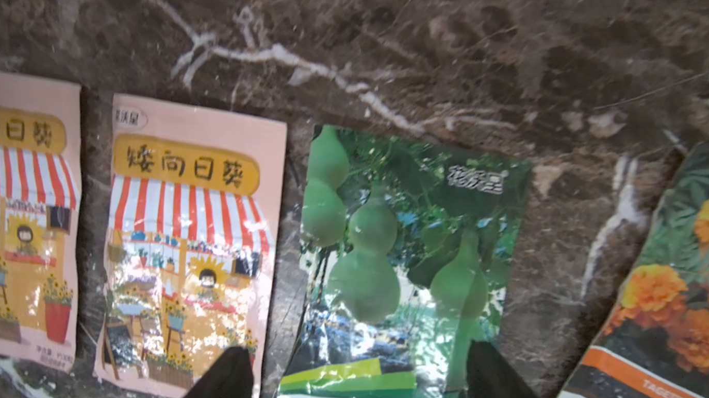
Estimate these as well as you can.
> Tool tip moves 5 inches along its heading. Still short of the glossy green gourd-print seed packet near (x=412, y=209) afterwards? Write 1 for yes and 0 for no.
0
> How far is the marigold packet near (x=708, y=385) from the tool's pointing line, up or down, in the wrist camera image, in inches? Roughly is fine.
Down 3 inches
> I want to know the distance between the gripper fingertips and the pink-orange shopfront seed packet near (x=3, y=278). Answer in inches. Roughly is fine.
10 inches
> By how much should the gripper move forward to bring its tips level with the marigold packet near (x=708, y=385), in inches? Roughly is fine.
2 inches
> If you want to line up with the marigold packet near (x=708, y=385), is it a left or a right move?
Right
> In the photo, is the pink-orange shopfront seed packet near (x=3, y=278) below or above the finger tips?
Above
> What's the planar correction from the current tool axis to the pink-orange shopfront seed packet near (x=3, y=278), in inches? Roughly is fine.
Left 9 inches; down 3 inches
